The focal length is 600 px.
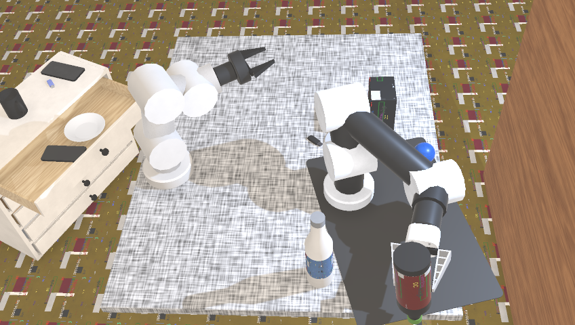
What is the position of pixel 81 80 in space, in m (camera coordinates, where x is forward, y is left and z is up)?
(2.261, 0.781, 0.313)

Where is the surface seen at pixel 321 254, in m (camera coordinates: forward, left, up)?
(1.242, -0.070, -0.193)

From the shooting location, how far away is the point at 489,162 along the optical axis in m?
2.349

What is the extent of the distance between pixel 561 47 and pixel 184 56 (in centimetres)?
111.9

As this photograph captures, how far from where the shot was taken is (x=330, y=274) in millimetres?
1324

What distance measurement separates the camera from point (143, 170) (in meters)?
1.569

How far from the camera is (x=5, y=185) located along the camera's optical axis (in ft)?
6.740

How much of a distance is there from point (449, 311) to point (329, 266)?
0.277 meters

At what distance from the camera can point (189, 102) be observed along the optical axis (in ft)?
4.770

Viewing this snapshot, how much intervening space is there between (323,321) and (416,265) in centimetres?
108.2

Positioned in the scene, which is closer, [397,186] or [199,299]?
[199,299]

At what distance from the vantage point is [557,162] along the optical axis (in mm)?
1628

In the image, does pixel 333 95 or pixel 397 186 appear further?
pixel 397 186

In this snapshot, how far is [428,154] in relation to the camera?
1525mm

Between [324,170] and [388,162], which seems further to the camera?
[324,170]

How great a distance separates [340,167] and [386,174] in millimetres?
226

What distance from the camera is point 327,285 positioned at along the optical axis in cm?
134.6
